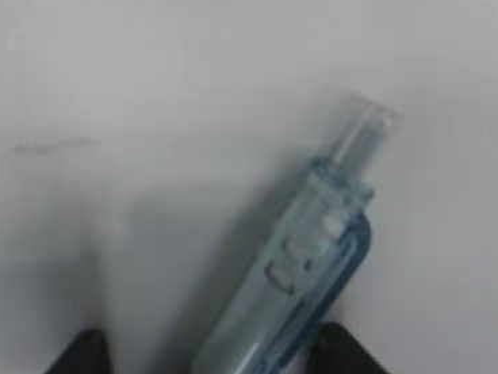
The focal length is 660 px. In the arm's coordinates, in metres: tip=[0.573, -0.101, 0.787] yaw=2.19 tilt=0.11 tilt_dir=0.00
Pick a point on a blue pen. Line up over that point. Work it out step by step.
Blue pen: pixel (280, 302)
Spot straight below the gripper: (206, 348)
Offset right in the picture ≈ 0.012 m
Offset up in the picture ≈ 0.016 m
Picture right, in the arm's axes = (cos(yaw), sin(yaw)) = (cos(2.19), sin(2.19)) = (-0.580, 0.814)
Picture up, in the arm's axes = (-sin(yaw), cos(yaw)) = (-0.814, -0.580)
Move = offset right · picture right + offset up · picture up = 0.012 · (-0.580, 0.814) + 0.016 · (-0.814, -0.580) = (-0.020, 0.000) m
New position = tip + move = (0.573, -0.101) + (-0.020, 0.000) = (0.553, -0.101) m
Length of the move = √((-0.020)² + 0.000²) = 0.02000 m
Already lined up (within 0.02 m)? 0.02000 ≥ 0.02, so no
